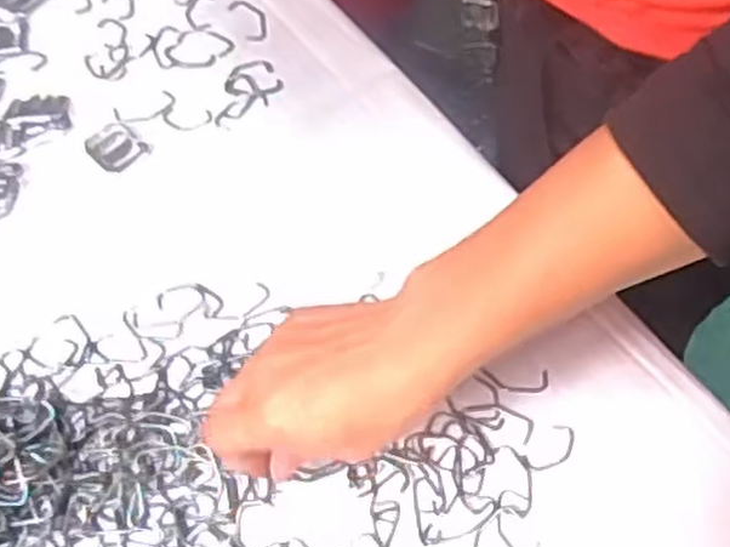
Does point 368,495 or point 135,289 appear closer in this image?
point 368,495

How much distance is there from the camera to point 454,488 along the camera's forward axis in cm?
41.9

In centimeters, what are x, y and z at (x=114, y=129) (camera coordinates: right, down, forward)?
(-15.4, -8.8, 58.4)

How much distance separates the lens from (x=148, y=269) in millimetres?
521

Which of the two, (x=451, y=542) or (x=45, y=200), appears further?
(x=45, y=200)

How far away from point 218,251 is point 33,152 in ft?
0.482

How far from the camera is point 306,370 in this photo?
0.362 meters

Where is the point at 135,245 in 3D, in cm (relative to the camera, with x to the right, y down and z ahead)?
(-13.2, -1.4, 53.3)

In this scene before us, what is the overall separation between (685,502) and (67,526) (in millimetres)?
304

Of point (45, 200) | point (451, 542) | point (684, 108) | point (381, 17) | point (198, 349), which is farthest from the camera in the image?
point (381, 17)

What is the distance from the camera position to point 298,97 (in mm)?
584

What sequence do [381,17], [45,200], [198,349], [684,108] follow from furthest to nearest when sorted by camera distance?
[381,17] → [45,200] → [198,349] → [684,108]

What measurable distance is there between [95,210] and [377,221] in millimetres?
171

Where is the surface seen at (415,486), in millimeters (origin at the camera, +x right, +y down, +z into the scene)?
(25, 107, 423)

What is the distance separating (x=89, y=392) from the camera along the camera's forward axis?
480 millimetres

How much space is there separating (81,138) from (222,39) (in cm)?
11.6

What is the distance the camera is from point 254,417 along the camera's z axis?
36.7 cm

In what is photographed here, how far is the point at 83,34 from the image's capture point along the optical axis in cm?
64.2

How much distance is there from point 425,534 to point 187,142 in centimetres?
30.3

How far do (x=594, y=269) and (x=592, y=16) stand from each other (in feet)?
0.612

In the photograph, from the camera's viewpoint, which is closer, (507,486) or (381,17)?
(507,486)

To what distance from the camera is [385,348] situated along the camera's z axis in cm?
35.0

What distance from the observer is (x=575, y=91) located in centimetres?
47.0
